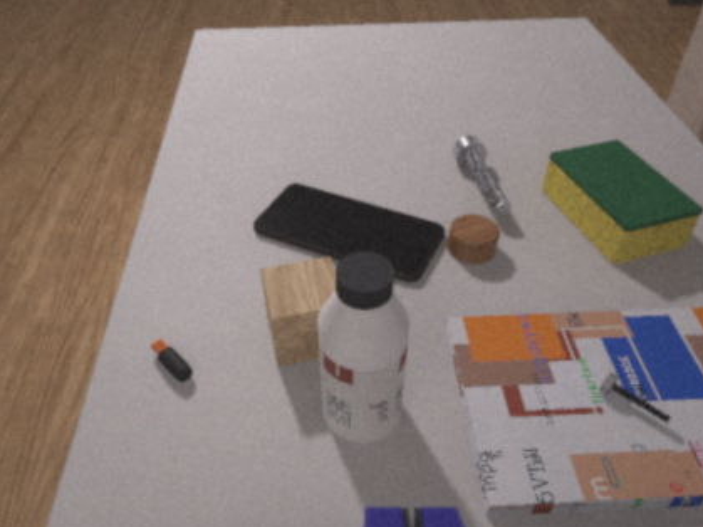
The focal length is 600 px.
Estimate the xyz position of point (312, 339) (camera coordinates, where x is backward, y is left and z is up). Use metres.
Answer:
(-0.401, 0.026, -0.051)

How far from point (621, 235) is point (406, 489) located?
26.2 cm

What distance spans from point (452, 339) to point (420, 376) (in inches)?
1.36

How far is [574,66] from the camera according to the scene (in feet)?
2.475

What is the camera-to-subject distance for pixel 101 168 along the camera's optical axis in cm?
188.7

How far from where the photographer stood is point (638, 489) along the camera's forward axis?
1.103ft

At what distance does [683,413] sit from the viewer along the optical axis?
1.221 ft

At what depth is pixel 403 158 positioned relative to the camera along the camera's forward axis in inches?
23.72

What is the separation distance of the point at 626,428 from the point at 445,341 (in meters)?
0.127

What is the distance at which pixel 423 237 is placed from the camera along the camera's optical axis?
500 millimetres

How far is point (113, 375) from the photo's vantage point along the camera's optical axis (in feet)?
1.338

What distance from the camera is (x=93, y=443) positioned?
1.212 feet

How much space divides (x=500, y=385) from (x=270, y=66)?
0.531m

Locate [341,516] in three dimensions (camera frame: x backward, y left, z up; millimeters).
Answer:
(-336, 6, -142)

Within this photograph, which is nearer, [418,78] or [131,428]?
[131,428]
